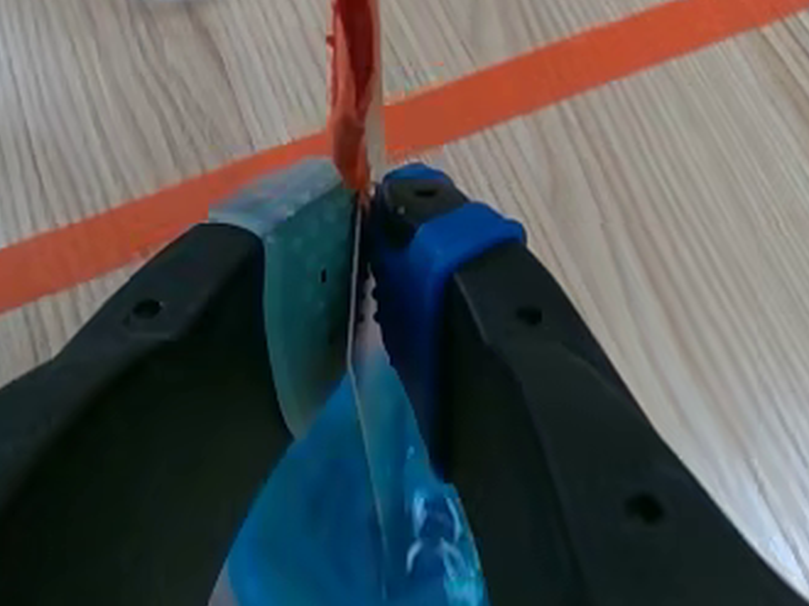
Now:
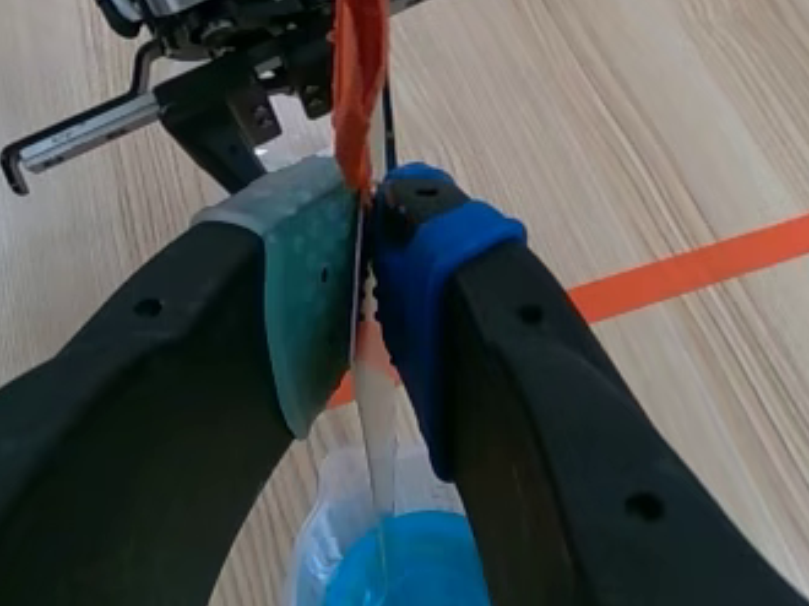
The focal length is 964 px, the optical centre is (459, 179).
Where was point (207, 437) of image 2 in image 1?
on the gripper
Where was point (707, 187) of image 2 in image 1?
out of view
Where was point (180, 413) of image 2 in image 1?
on the gripper
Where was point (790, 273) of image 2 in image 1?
out of view
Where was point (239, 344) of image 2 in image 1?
on the gripper
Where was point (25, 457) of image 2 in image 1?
on the gripper
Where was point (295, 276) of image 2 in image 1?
on the gripper
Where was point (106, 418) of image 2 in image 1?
on the gripper
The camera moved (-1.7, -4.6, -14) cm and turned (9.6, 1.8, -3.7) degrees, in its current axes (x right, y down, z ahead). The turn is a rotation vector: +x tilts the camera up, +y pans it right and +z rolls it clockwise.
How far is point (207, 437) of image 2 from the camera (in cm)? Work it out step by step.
In image 1: it moves with the camera, so can't triangulate
Estimated depth ≈ 8.9 cm
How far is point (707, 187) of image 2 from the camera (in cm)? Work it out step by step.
In image 1: out of view, so can't triangulate
Estimated depth ≈ 48.9 cm
